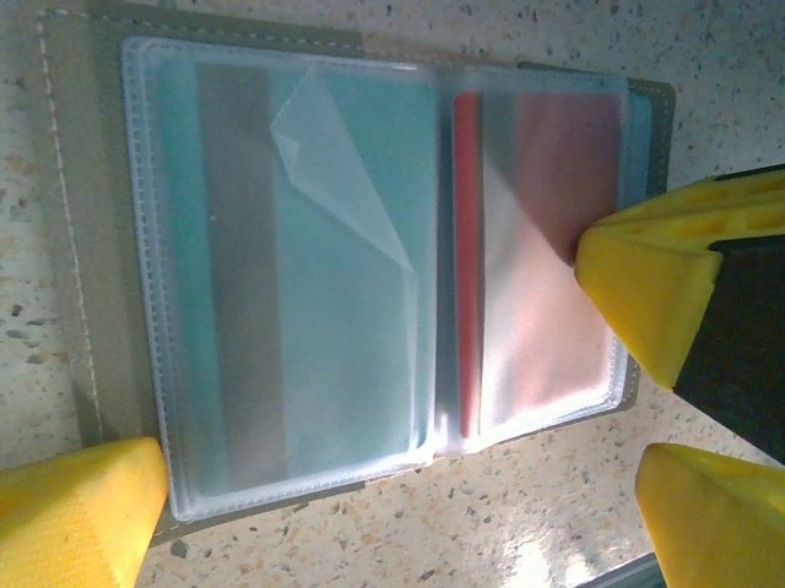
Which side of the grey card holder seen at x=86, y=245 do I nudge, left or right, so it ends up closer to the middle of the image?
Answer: left
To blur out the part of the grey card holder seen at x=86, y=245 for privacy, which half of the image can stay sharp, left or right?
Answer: right
